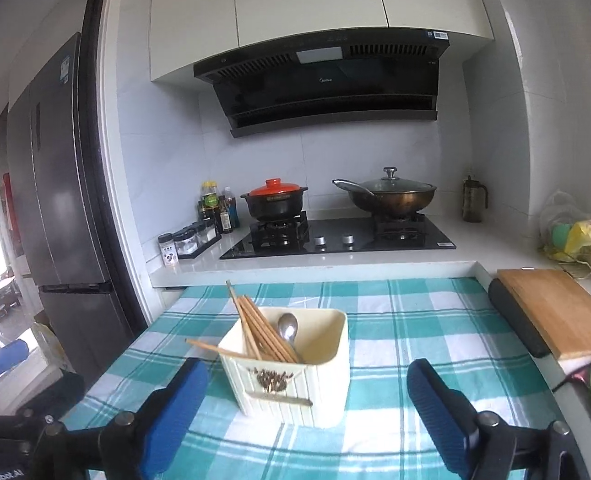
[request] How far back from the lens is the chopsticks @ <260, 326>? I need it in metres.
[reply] 0.410 m
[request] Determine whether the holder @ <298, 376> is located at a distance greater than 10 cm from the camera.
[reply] yep
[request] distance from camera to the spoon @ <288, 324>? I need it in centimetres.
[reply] 41.5 cm
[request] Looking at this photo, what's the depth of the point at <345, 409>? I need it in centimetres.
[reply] 35.2 cm
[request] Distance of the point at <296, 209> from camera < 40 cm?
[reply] nope
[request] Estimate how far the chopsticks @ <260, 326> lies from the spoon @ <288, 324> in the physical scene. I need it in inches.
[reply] 1.7 in
